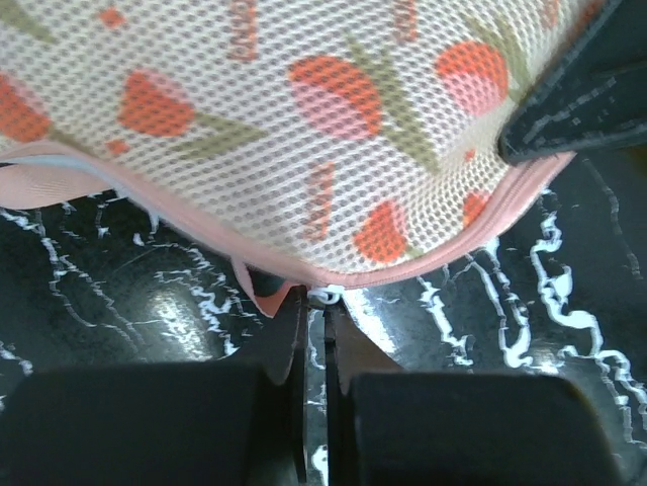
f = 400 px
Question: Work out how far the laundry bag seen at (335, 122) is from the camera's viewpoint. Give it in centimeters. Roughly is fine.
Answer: ~12 centimeters.

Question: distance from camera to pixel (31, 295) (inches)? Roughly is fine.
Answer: ~7 inches.

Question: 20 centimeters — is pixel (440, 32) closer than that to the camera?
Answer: Yes.

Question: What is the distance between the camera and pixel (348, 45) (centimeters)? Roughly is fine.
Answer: ~12 centimeters.

